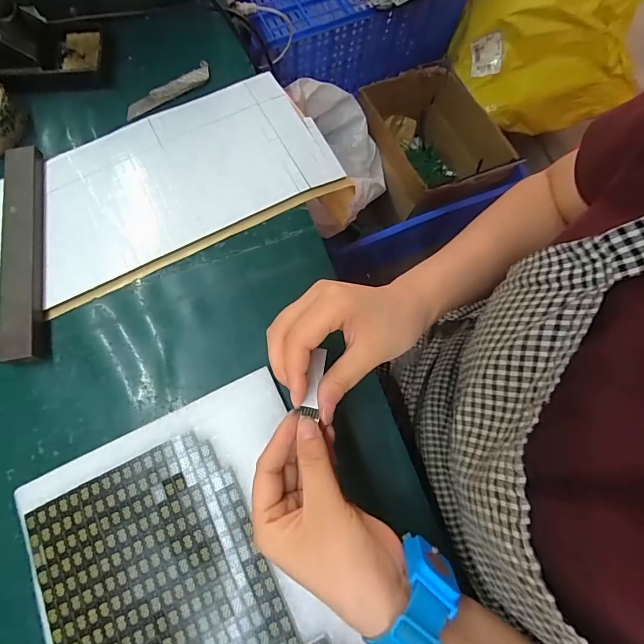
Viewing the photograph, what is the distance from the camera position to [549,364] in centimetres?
22.5

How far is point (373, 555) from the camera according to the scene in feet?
0.755

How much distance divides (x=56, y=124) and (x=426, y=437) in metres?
0.494

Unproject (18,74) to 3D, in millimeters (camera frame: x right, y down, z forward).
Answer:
(-311, -253, 354)

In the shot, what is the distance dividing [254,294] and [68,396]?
177 mm

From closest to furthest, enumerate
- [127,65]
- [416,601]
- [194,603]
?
[416,601]
[194,603]
[127,65]

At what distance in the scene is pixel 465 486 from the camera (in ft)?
0.800

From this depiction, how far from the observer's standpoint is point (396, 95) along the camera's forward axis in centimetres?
105.8

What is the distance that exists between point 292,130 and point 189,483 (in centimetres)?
33.7

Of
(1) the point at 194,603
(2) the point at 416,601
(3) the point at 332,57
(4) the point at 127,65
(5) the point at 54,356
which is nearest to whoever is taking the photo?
(2) the point at 416,601

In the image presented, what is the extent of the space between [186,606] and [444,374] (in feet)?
0.918

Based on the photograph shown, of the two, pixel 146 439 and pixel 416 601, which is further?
pixel 146 439

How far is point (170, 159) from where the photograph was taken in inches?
14.34

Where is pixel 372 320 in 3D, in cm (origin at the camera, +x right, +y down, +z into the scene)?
(3.1, -0.3, 26.4)

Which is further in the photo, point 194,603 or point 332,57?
point 332,57

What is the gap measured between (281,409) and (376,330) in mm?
110

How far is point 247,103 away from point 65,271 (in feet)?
0.806

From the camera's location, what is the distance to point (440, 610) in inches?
8.94

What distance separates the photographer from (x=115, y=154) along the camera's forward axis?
0.363 metres

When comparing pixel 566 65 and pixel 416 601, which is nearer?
pixel 416 601

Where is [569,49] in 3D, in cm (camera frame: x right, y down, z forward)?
(59.7, -67.0, 97.4)

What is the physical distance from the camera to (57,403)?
32.0 cm

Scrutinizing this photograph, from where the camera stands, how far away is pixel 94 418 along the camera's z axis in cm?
31.8
